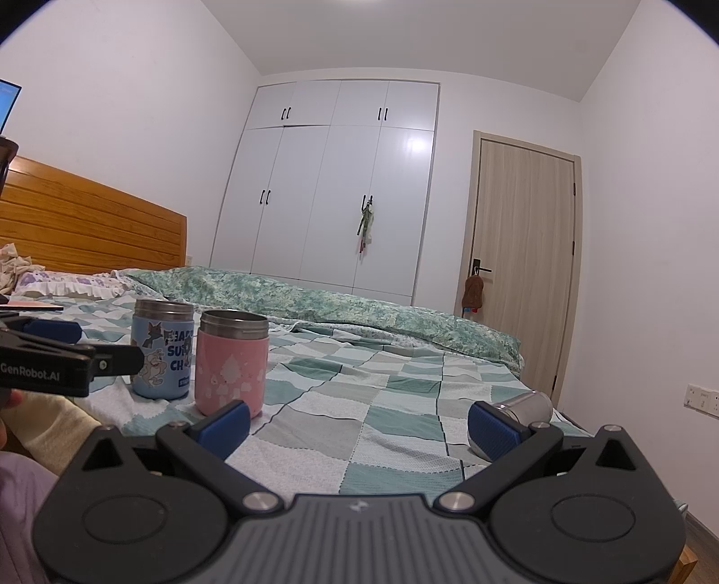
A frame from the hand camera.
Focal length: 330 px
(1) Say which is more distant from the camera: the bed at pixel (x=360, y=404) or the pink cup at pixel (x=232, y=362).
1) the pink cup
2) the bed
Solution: 2
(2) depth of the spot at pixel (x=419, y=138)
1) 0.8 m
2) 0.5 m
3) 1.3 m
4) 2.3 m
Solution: 4
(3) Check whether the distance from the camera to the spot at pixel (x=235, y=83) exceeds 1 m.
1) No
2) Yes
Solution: 2
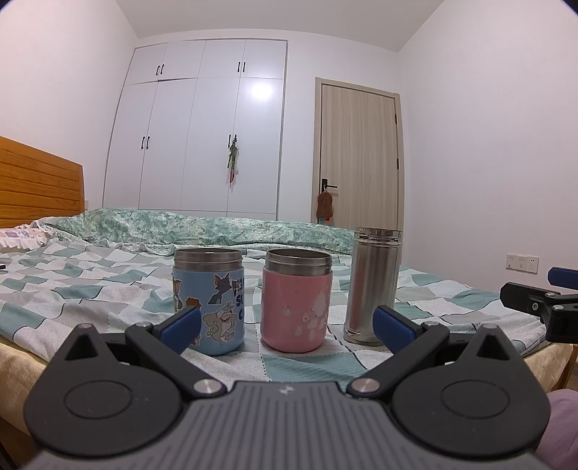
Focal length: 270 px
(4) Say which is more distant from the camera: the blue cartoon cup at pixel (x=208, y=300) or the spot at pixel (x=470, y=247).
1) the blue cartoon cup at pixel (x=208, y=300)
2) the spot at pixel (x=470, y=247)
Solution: 2
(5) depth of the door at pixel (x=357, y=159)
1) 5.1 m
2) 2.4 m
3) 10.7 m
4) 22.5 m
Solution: 2
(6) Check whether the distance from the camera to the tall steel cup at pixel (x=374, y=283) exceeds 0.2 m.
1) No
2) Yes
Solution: 2
